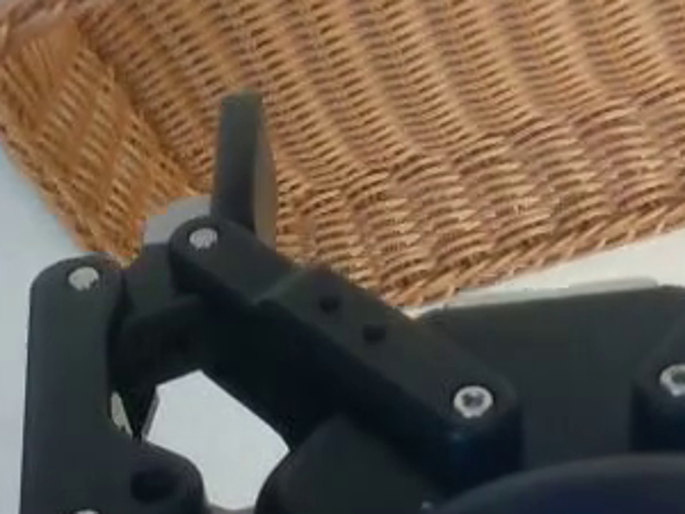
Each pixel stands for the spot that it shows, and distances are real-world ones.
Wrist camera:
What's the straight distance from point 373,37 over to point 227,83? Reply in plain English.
approx 60 mm
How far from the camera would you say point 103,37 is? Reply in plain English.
The depth is 517 mm.
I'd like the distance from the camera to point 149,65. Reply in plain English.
It's 527 mm away.
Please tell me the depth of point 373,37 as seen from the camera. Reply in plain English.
I'd estimate 520 mm.
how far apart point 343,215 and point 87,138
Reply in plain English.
It's about 114 mm.
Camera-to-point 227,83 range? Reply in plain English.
Depth: 534 mm.
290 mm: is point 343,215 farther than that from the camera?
Yes.
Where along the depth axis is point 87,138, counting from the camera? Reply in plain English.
Around 517 mm.
